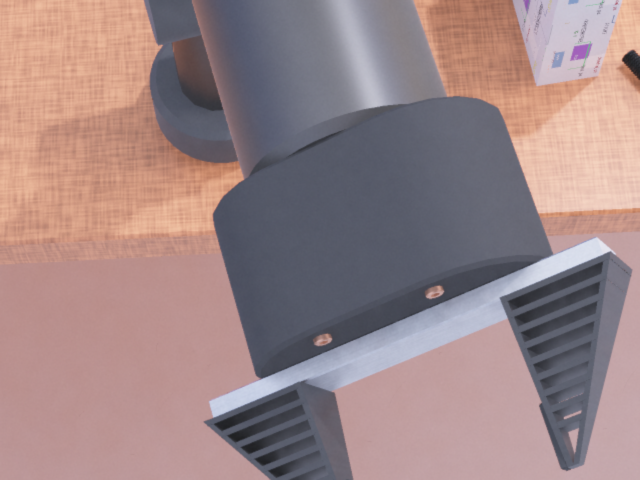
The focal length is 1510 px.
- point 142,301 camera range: 58.3 inches
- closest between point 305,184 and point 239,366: point 305,184
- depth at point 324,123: 16.3 inches
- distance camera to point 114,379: 57.0 inches
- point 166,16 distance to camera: 28.7 inches
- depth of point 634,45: 35.1 inches
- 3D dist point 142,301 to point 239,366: 4.6 inches
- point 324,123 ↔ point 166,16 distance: 13.1 inches
